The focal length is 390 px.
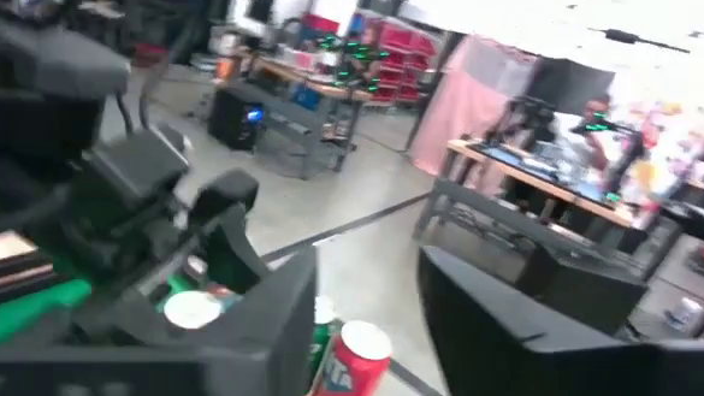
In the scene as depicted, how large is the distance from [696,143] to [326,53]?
11.779 feet

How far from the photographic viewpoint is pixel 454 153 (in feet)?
9.65

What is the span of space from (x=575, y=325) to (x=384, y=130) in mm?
5989

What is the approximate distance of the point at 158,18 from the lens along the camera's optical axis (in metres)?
4.57

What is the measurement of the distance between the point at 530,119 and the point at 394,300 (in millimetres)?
2009

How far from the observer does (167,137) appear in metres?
0.23

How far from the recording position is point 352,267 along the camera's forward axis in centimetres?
249.2

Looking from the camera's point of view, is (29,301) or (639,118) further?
(639,118)

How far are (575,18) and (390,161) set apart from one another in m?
2.41

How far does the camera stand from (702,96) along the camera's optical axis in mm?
3659

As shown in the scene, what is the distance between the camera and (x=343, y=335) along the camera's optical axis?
1.388 ft

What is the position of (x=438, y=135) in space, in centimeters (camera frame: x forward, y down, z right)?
(508.7, -80.5, 110.9)

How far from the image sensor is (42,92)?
7.88 inches

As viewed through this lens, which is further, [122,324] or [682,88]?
[682,88]

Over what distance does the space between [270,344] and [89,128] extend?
0.23 m

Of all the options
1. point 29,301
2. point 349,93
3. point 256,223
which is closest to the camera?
point 29,301

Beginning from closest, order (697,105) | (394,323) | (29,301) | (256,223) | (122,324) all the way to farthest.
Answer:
(122,324)
(29,301)
(394,323)
(256,223)
(697,105)

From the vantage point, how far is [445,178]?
3002 millimetres

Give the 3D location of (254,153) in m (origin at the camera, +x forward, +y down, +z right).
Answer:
(3.735, -0.427, -0.936)

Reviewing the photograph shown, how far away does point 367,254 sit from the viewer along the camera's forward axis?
2706mm

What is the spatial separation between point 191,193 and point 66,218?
2618 millimetres

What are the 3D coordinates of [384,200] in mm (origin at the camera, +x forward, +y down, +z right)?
(3752, 22, 305)
